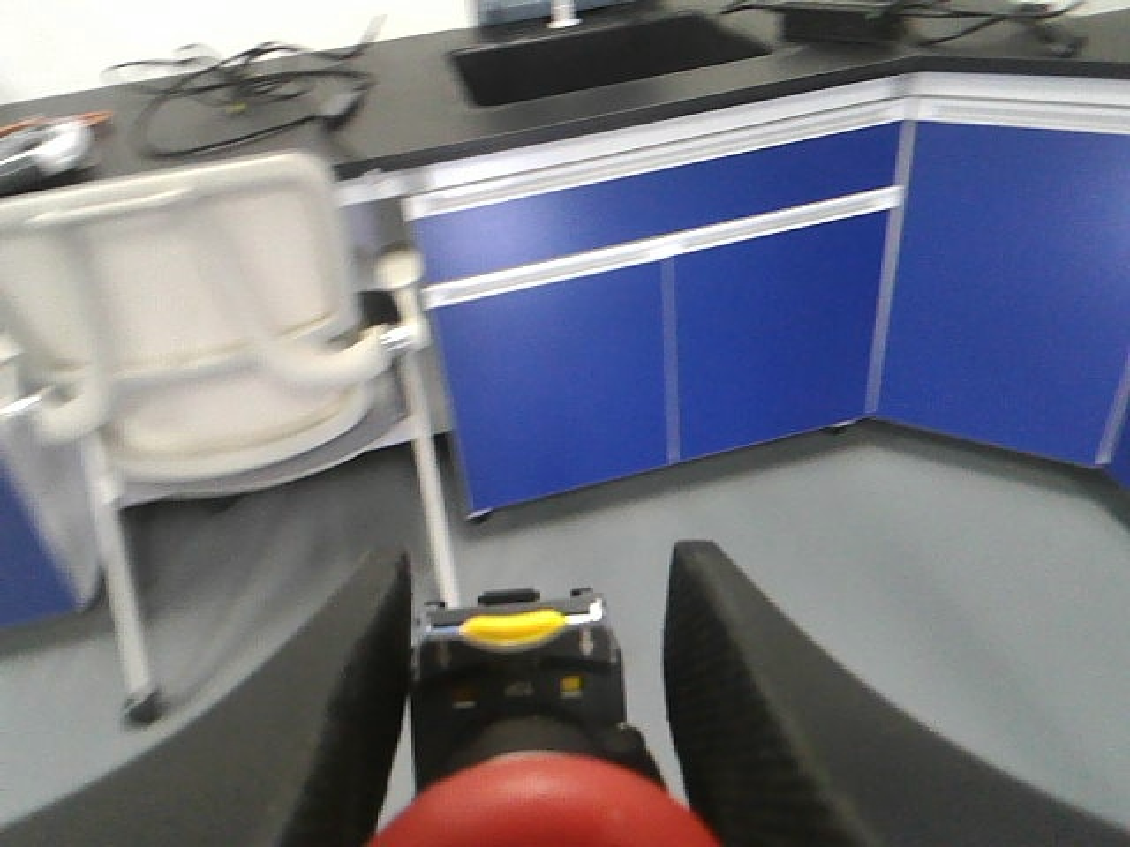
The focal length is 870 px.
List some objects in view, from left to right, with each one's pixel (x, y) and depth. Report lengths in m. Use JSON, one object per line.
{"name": "white plastic high chair", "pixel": [191, 329], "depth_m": 1.056}
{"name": "black cable", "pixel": [246, 80], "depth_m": 1.584}
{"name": "blue cabinet", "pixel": [553, 387], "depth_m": 1.470}
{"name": "black sink", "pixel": [585, 57], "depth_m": 1.618}
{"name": "blue cabinet", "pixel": [775, 332], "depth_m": 1.514}
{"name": "blue cabinet", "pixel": [1010, 320], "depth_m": 1.435}

